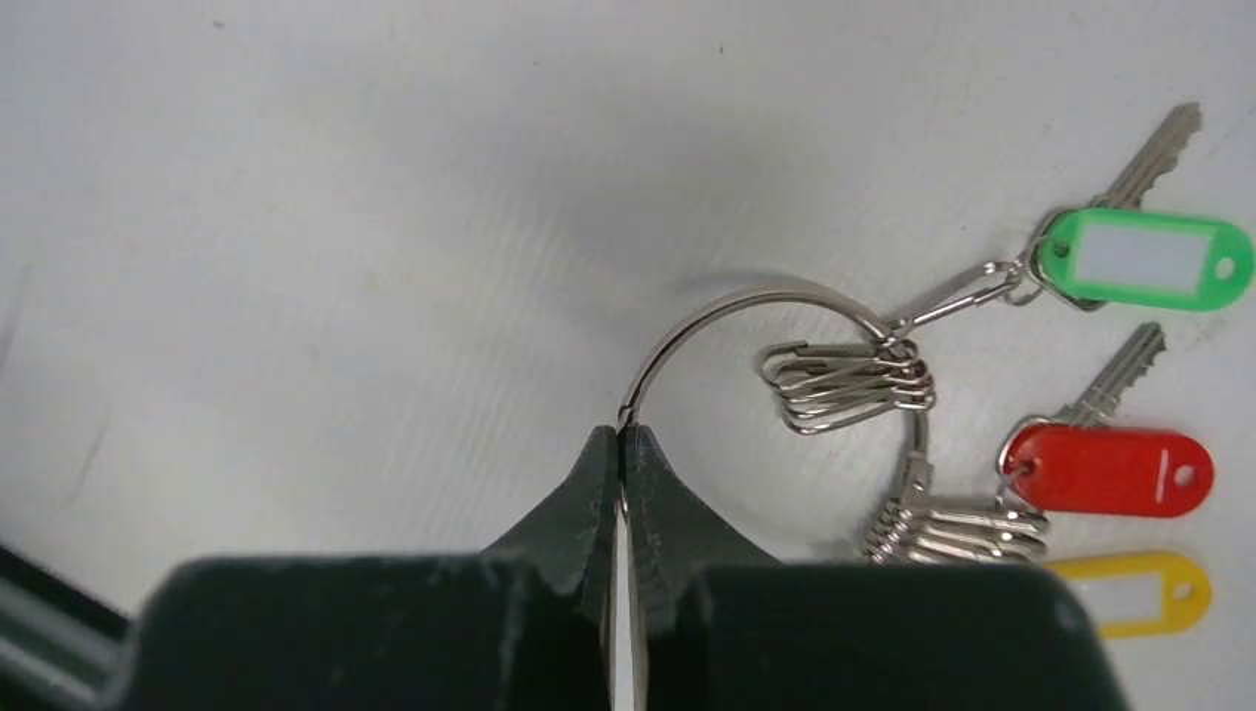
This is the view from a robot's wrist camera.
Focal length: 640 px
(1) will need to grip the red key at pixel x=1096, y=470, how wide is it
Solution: 2.1 cm
